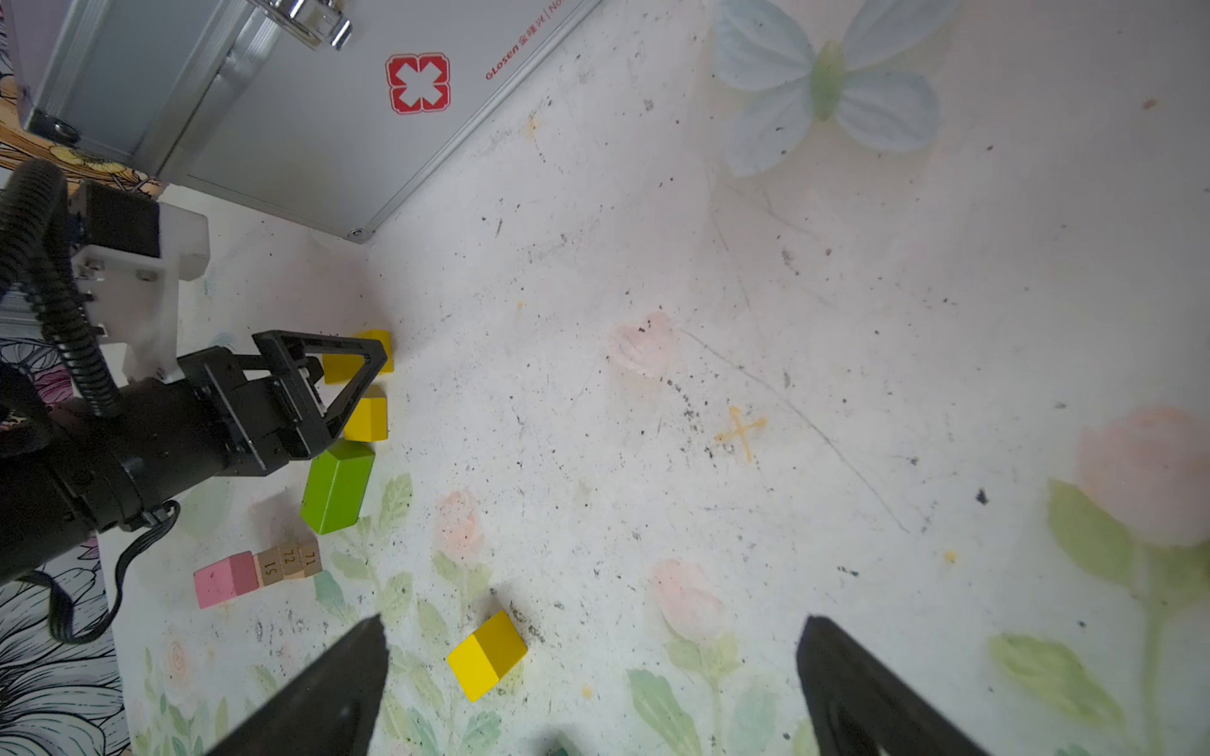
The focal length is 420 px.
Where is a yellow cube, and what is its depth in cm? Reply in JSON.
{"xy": [489, 652], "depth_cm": 25.1}
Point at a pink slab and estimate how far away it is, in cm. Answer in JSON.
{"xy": [224, 581], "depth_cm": 32.0}
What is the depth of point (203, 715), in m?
0.465
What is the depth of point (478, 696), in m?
0.251
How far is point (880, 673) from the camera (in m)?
0.074
